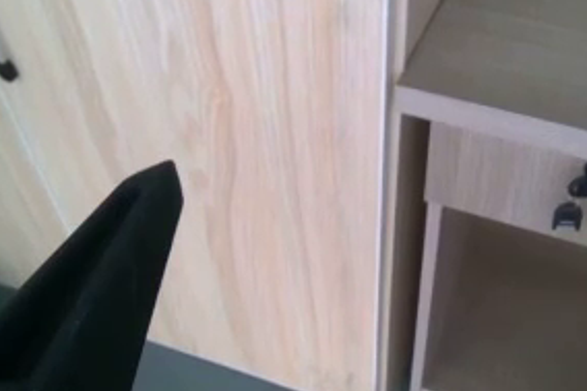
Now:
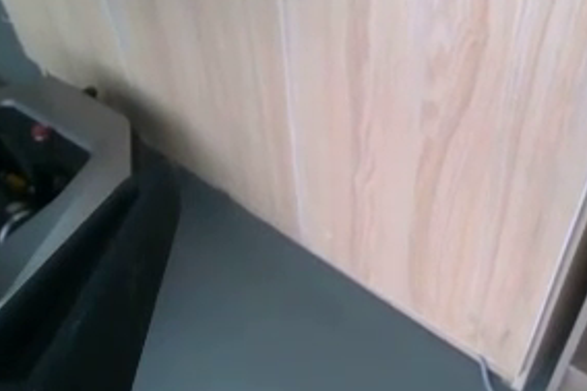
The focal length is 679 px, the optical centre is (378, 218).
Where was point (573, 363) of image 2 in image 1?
[425, 386]
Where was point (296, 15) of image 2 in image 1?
[20, 101]
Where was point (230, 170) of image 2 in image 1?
[15, 269]
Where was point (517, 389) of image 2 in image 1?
out of view
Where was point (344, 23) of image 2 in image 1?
[77, 103]
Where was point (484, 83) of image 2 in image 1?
[244, 144]
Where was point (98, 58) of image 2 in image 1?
out of view
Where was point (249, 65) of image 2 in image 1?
out of view
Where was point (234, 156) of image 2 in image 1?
[13, 254]
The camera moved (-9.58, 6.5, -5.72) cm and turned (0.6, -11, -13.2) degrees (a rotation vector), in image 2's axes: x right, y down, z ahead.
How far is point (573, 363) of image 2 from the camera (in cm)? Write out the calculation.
Same point in image 1: (425, 386)
Lens distortion: small
With the camera's turn undone = (425, 386) rotated by (-0.6, 11, 13.2) degrees = (516, 420)
Disparity in x = 516 - 573 = -57 px
Pixels from centre = 516 - 378 = 138 px
Depth = (focal length × move right - pixels from centre × move ahead) / disparity = (679 × (-9.58) - 138 × (-5.72)) / (-57) = (-6504.82 - (-789.36)) / (-57) = -5715.46 / (-57) = 100.3 cm
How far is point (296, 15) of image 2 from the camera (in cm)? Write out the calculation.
Same point in image 1: (20, 101)
Lens distortion: small
With the camera's turn undone = (20, 101) rotated by (-0.6, 11, 13.2) degrees = (204, 58)
Disparity in x = 204 - 296 = -92 px
Pixels from centre = 204 - 378 = -174 px
Depth = (focal length × move right - pixels from centre × move ahead) / disparity = (679 × (-9.58) - (-174) × (-5.72)) / (-92) = (-6504.82 - 995.28) / (-92) = -7500.1 / (-92) = 81.5 cm
